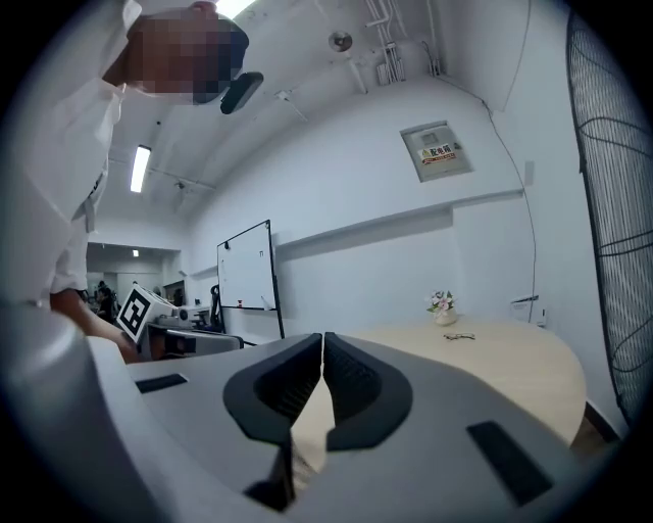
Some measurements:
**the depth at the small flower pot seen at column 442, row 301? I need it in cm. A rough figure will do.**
65 cm.

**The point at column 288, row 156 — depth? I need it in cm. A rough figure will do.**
173 cm.

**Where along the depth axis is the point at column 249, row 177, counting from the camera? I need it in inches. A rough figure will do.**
83 in.

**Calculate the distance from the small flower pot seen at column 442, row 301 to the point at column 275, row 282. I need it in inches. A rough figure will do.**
54 in.

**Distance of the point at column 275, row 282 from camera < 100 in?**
Yes.

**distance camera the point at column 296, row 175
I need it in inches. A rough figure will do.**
65 in.

